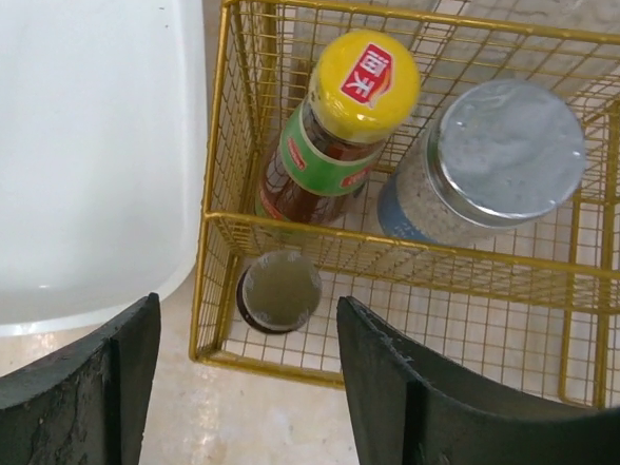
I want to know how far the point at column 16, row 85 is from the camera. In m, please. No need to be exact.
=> Approx. 0.37 metres
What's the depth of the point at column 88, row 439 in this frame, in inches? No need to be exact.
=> Approx. 3 inches
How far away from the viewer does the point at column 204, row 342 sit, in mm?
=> Approx. 259 millimetres
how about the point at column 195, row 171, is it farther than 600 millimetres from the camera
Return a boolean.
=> False
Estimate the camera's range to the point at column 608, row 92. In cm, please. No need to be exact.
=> Approx. 36 centimetres
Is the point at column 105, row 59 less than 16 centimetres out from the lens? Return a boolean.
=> False
